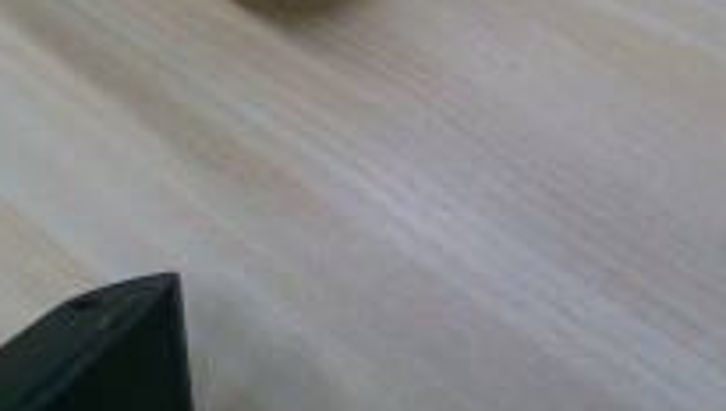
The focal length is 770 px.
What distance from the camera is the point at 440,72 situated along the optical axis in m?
0.123

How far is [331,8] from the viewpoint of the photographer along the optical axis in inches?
5.22

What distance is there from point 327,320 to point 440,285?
1.6 cm

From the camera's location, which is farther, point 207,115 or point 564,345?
point 207,115

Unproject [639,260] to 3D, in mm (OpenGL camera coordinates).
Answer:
(38, -8, -102)

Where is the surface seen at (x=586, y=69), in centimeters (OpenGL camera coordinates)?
(3.5, 2.2, -11.9)

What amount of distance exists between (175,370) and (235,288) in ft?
0.083

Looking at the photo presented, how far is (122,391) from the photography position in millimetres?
74

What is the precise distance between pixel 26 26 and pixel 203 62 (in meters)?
0.032

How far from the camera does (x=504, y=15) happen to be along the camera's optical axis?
0.417 feet

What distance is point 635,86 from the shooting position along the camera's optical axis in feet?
0.383

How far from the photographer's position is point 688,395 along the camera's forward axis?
0.300 ft

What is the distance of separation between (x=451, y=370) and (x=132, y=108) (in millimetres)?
65

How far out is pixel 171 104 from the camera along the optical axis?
4.97 inches

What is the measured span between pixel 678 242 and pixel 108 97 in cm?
9.0

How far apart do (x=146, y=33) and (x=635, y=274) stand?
8.8cm

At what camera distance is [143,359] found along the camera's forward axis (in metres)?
0.078

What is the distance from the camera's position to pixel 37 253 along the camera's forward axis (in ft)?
0.379

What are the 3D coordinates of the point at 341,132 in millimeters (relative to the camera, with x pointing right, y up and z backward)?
(-3, 11, -119)

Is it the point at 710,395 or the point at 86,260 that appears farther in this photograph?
the point at 86,260

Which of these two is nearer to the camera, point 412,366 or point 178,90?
point 412,366
